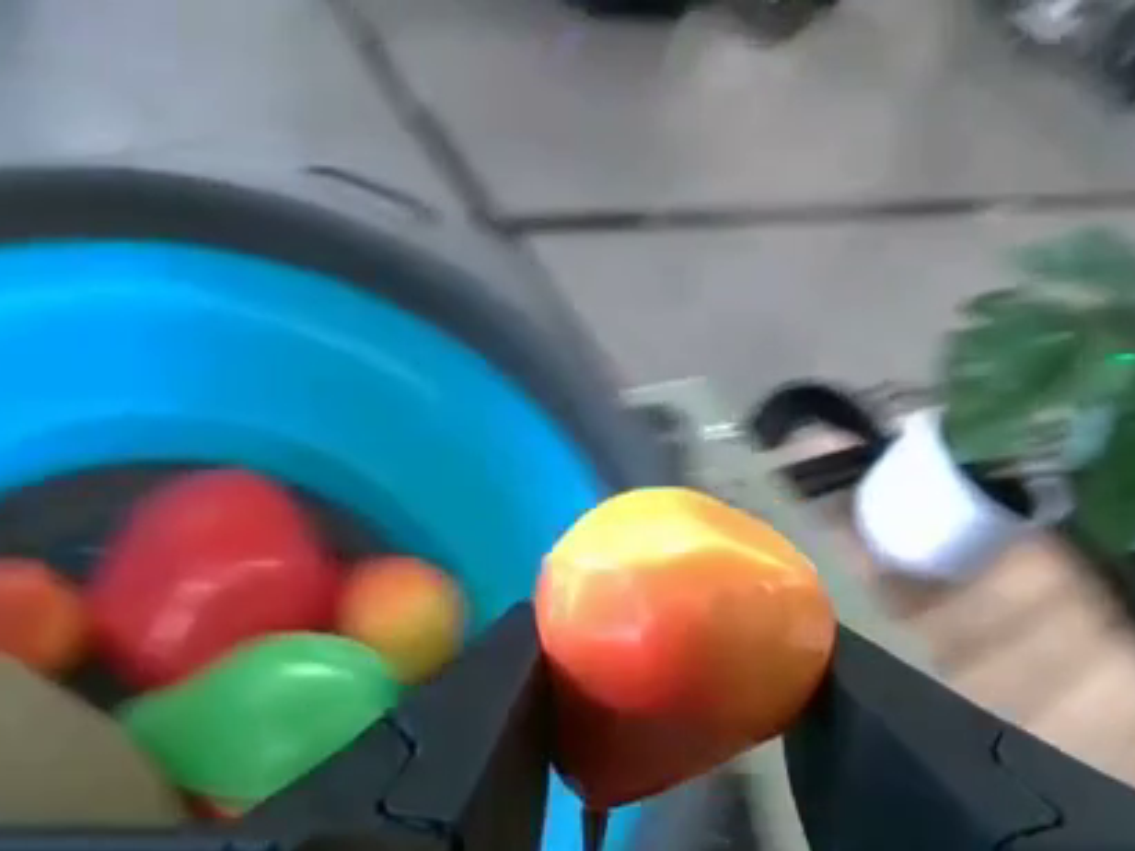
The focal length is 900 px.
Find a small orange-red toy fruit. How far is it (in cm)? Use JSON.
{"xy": [677, 636], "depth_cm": 8.1}
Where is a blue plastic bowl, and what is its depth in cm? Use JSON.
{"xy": [20, 349], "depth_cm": 19.6}
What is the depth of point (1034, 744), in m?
0.071
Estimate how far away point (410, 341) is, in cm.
22.5
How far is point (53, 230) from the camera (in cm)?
19.1
